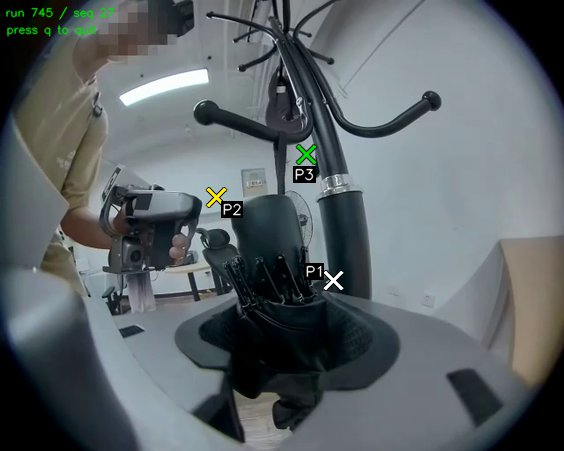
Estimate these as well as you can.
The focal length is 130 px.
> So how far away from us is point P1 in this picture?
5.3 in
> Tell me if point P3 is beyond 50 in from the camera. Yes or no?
yes
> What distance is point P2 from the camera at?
93.9 in
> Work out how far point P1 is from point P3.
82.3 in
